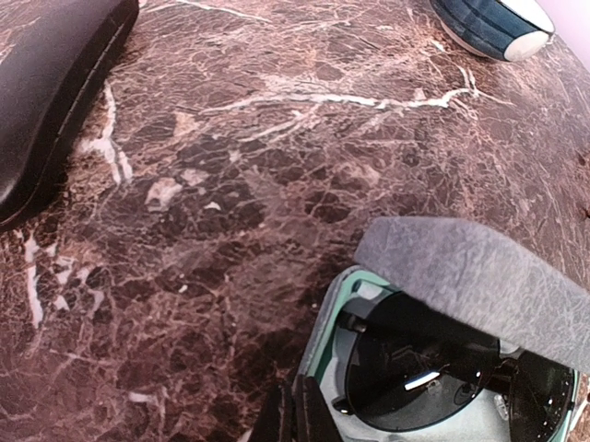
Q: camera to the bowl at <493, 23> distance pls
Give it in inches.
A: 6.1 inches
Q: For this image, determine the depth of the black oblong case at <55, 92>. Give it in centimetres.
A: 9.6 centimetres
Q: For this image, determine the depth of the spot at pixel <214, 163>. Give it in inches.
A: 5.2 inches
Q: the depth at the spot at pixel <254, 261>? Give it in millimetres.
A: 122 millimetres
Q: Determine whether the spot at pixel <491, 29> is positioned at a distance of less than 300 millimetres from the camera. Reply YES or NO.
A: YES
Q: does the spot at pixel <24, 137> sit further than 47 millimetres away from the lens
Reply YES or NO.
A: YES
